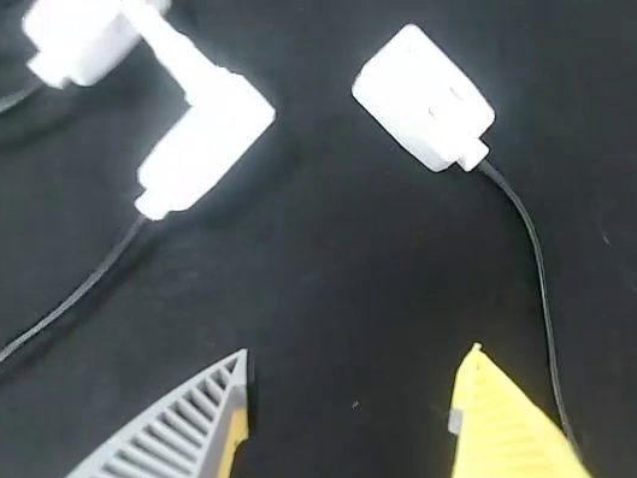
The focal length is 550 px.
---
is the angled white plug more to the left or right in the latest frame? Left.
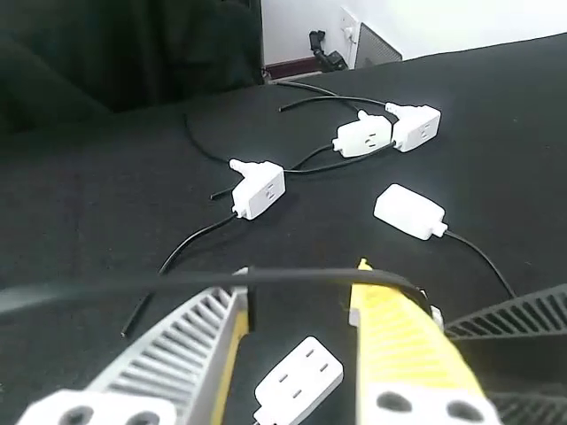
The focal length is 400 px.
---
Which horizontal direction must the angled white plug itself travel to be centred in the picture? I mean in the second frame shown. Left.
